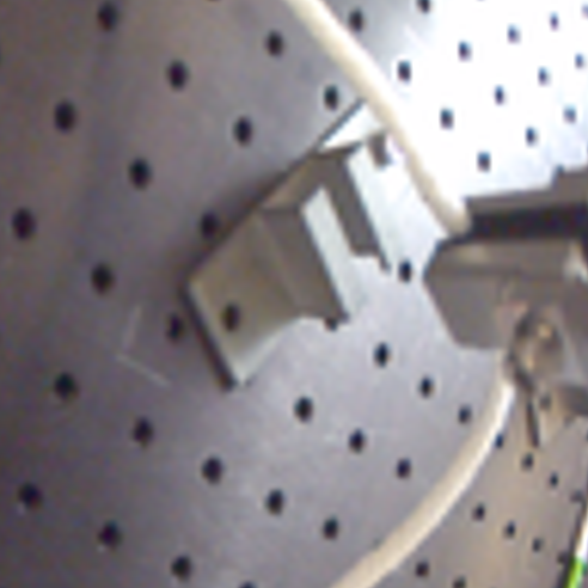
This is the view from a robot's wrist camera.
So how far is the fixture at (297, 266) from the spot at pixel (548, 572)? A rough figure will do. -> around 187 mm
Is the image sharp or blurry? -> Blurry
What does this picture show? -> A blurry close-up of an angular grey metal piece on a metal surface dotted with holes, with a pale cable and another grey part to the right.
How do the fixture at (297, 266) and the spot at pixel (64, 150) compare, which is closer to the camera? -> the spot at pixel (64, 150)
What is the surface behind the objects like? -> Grey metal with rows of holes
